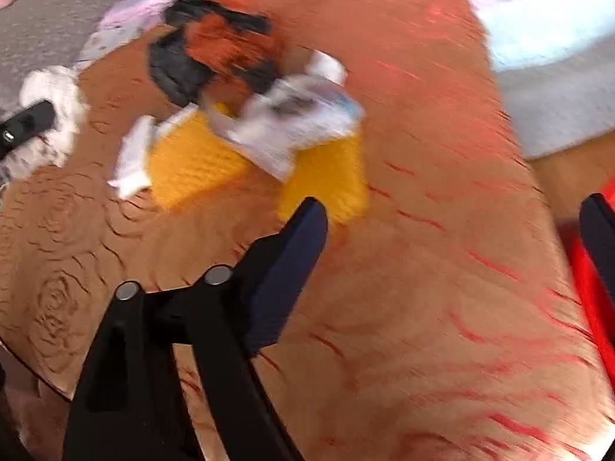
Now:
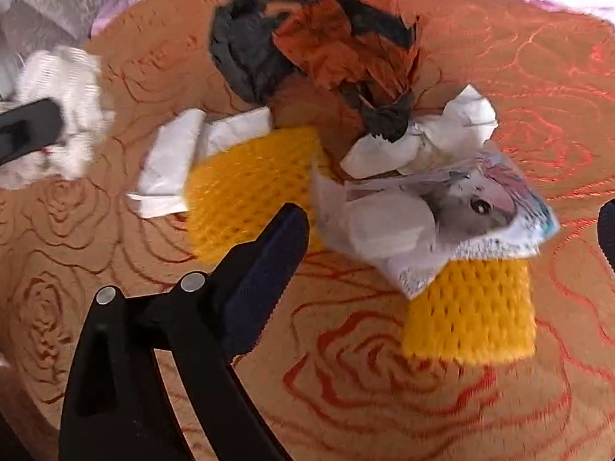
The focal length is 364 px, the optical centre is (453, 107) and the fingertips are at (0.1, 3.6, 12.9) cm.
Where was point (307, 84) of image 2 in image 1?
[219, 83]
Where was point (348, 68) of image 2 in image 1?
[227, 49]
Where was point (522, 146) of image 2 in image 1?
[367, 84]
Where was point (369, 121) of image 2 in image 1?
[247, 82]
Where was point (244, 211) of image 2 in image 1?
[189, 169]
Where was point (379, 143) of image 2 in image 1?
[259, 98]
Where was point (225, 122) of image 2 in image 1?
[167, 121]
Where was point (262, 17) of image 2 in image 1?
[180, 43]
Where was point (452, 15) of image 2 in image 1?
[320, 10]
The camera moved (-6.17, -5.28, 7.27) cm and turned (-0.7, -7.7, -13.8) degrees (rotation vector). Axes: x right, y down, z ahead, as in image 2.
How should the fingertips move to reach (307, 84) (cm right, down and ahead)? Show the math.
Match in image 1: (219, 83)
Lens distortion: too large to triangulate
Depth ~ 23.1 cm
Right of the camera ~ -9.8 cm
Down from the camera ~ -1.5 cm
Offset = (right, down, depth) - fingertips = (-9.8, -1.5, 23.1) - (0.1, 3.6, 12.9) = (-9.9, -5.1, 10.2) cm
Between the fingers? no
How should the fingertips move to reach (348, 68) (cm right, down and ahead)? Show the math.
Match in image 1: (227, 49)
Lens distortion: too large to triangulate
Depth ~ 14.0 cm
Right of the camera ~ -4.2 cm
Down from the camera ~ -1.5 cm
Offset = (right, down, depth) - fingertips = (-4.2, -1.5, 14.0) - (0.1, 3.6, 12.9) = (-4.3, -5.1, 1.1) cm
Between the fingers? no
